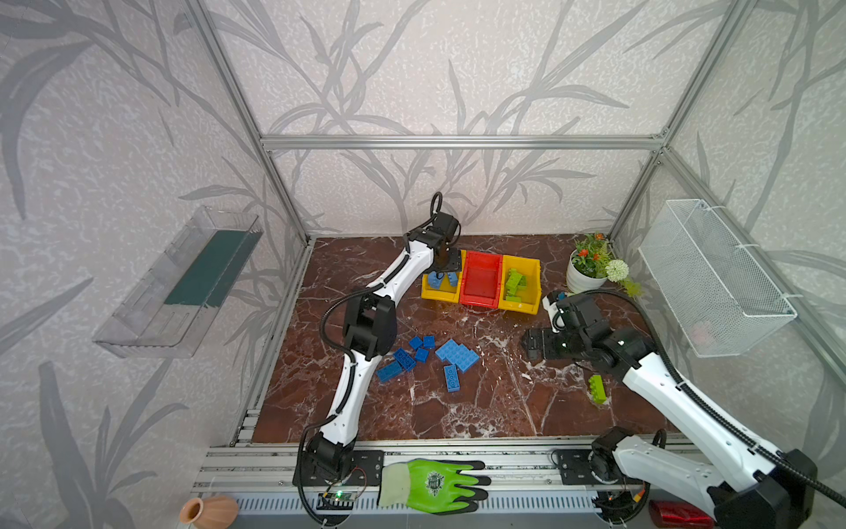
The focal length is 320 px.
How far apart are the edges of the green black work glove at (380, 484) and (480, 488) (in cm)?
22.2
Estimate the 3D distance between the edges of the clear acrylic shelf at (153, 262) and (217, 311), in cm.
17.0
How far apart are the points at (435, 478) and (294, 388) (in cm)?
43.9
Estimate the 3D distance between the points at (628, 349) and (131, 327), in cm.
86.9
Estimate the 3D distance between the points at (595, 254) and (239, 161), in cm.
105.1
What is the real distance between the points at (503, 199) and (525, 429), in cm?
73.3
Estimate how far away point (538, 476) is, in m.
0.74
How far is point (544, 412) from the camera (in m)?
0.83
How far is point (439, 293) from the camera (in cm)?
102.9
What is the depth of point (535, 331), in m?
0.71
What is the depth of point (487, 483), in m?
0.73
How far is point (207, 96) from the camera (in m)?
0.78
